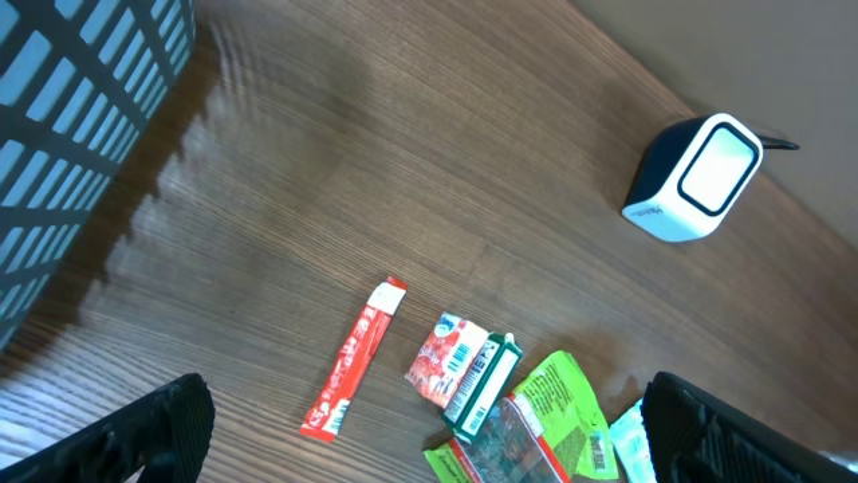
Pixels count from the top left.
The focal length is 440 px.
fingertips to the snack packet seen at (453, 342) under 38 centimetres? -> Yes.
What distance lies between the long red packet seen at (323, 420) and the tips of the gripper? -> 31.6 centimetres.
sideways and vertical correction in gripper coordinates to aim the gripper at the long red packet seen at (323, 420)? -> Left: 9.1 centimetres / down: 23.0 centimetres.
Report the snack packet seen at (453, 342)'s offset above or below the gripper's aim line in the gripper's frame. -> Down: 16.8 centimetres.
